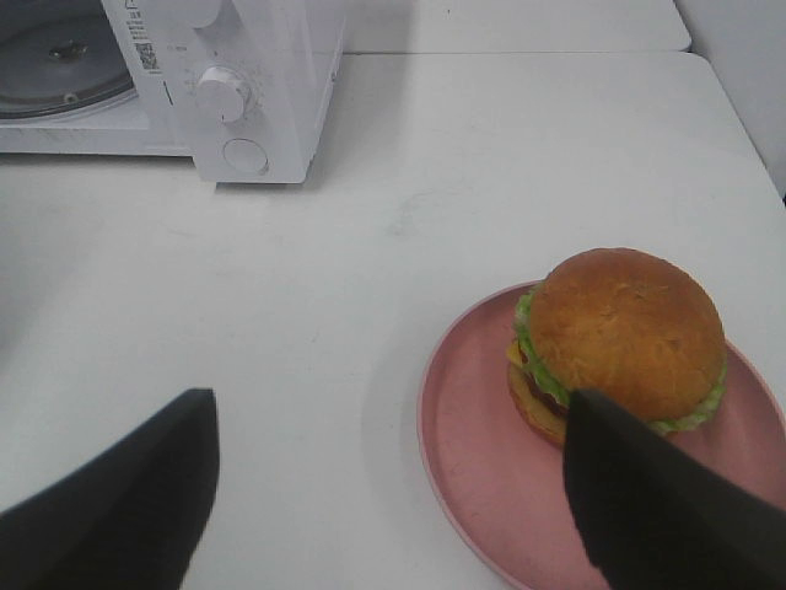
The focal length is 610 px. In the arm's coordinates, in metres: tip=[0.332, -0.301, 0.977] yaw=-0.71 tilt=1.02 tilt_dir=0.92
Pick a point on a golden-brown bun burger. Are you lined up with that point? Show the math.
Golden-brown bun burger: pixel (620, 338)
Going straight down, the gripper lands: below the picture
Offset right in the picture ≈ 0.102 m
Offset up in the picture ≈ 0.110 m
Picture right, in the arm's axes = (cos(yaw), sin(yaw)) = (cos(-0.71), sin(-0.71)) = (0.758, -0.652)
Picture up, in the arm's axes = (-sin(yaw), cos(yaw)) = (0.652, 0.758)
Move = offset right × picture right + offset up × picture up = 0.102 × (0.758, -0.652) + 0.110 × (0.652, 0.758) = (0.149, 0.017) m
Target = tip + move = (0.332, -0.301) + (0.149, 0.017) = (0.481, -0.284) m
Distance to move = √(0.149² + 0.017²) = 0.150 m
Lined up (within 0.02 m)? 0.150 ≥ 0.02, so no
